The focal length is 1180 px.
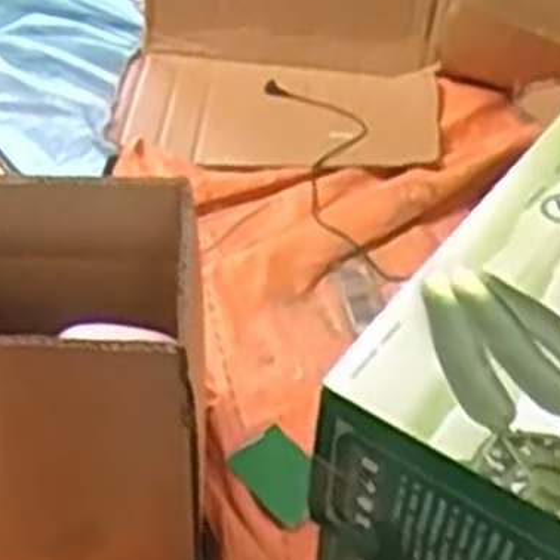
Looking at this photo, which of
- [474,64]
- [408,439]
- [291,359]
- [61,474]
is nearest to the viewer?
[408,439]

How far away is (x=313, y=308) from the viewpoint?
107.9cm

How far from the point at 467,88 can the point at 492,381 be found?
0.720 metres

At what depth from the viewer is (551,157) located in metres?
0.794

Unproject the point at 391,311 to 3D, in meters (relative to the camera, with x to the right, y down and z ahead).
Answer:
(0.065, 0.018, 0.695)

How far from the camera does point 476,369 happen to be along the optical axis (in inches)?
25.67

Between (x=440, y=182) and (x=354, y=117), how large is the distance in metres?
0.126

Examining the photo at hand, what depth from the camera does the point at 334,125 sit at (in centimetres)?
120.4

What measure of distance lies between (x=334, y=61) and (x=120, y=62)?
236mm

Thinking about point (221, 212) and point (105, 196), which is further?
point (221, 212)

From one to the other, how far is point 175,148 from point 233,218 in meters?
0.123

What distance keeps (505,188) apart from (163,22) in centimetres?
60.8

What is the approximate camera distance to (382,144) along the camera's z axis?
119.5 cm

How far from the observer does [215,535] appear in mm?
856

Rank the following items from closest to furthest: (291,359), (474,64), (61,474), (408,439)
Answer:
1. (408,439)
2. (61,474)
3. (291,359)
4. (474,64)

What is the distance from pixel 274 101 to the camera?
125.2 cm

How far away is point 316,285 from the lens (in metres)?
1.097

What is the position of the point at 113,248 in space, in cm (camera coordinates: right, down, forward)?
(-11.6, -2.2, 81.6)

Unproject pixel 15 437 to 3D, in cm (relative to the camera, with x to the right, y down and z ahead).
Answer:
(-16.9, 10.1, 74.6)

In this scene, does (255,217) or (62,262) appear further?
(255,217)

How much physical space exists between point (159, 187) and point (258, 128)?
457 millimetres

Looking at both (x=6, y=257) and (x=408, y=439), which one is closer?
(x=408, y=439)

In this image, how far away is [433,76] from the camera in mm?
1299
